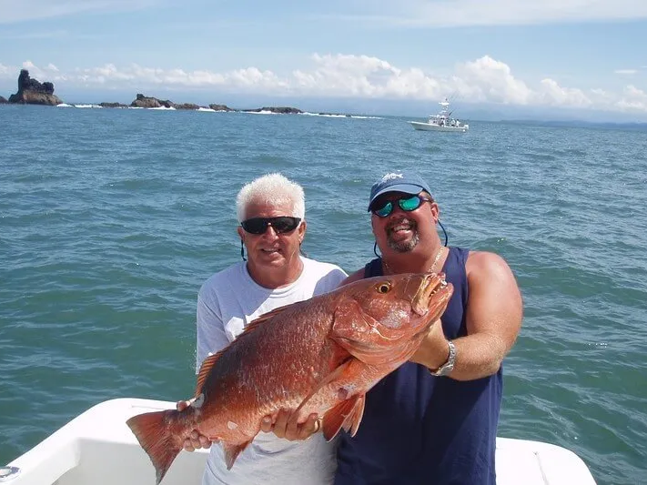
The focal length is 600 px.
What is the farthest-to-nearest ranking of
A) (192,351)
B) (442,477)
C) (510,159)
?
(510,159) → (192,351) → (442,477)

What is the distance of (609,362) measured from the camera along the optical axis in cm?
886

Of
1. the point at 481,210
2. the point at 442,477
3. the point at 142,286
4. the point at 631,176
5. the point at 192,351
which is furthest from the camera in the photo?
the point at 631,176

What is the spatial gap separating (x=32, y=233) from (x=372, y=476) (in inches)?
535

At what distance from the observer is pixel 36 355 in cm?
848

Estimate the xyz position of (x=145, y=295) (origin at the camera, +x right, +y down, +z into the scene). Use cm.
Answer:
(-319, 94, 1080)

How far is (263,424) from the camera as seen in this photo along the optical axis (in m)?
2.63

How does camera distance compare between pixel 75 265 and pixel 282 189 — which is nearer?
pixel 282 189

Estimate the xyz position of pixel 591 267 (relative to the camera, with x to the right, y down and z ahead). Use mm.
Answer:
(5963, 565, 13208)

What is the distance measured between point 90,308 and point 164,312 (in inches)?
50.8

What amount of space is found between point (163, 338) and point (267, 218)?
662cm

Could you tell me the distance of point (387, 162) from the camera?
36.1 m

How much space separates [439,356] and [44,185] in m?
20.9

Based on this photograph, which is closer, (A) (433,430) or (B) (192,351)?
(A) (433,430)

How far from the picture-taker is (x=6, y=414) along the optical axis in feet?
23.5

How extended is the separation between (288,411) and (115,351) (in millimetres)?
6827

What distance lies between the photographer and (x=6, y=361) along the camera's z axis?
828 centimetres

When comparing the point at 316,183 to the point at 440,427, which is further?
the point at 316,183

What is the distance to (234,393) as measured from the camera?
8.70ft

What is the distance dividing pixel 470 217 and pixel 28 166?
18.4 meters

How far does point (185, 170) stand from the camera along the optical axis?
1071 inches

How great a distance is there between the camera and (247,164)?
104ft

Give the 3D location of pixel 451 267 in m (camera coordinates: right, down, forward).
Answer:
(0.62, 0.12, 2.87)
